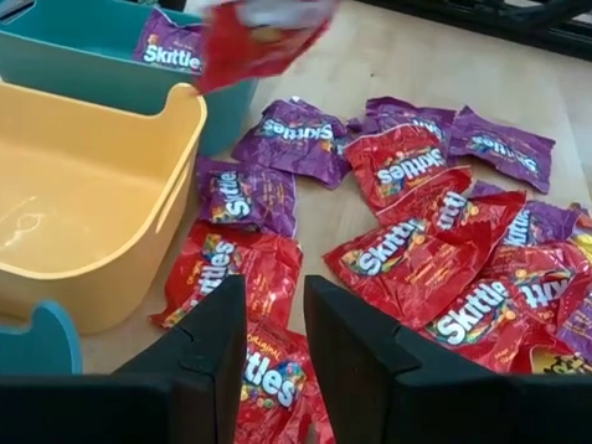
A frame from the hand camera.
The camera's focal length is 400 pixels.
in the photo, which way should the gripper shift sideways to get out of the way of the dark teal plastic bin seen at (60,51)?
Right

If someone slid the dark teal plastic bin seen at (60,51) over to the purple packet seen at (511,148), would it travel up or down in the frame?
Down

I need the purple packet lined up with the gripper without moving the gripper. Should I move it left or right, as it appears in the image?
Left

